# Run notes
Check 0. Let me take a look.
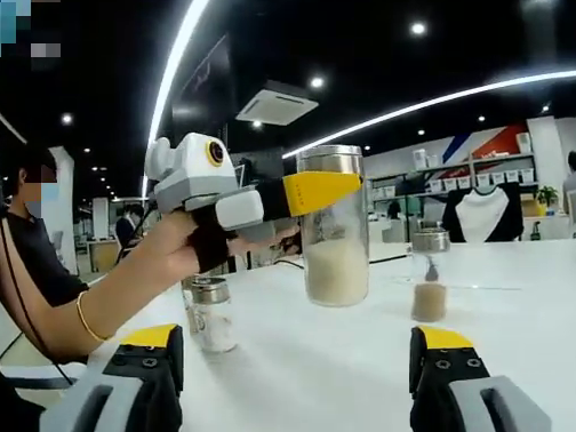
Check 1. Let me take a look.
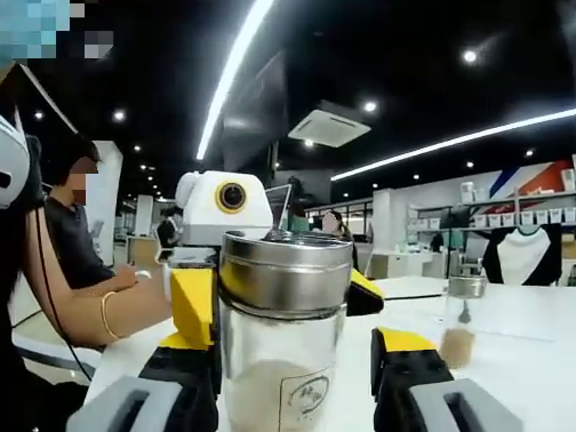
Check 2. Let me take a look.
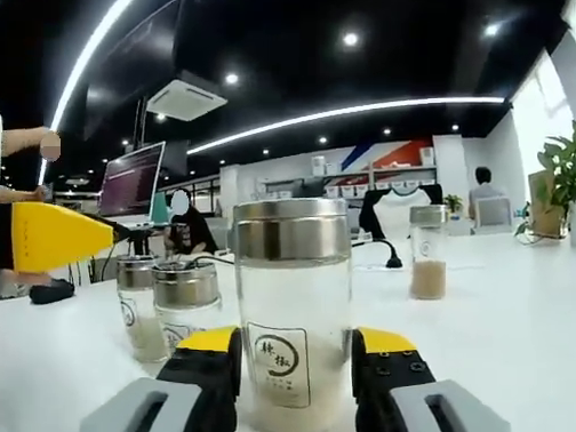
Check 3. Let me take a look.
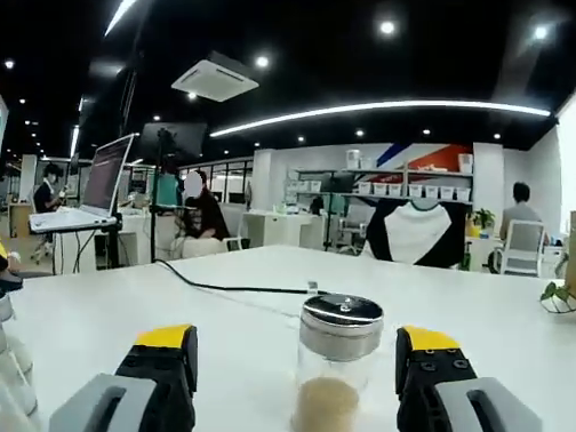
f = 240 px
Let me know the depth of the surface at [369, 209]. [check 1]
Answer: 560.4 cm from the camera.
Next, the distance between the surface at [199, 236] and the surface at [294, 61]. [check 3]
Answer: 254.0 cm
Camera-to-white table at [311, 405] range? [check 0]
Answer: It's roughly 15.4 cm from the lens.
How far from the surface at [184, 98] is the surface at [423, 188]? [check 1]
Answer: Roughly 515.4 cm in a straight line.
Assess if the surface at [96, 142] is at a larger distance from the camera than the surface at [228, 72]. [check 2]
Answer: yes
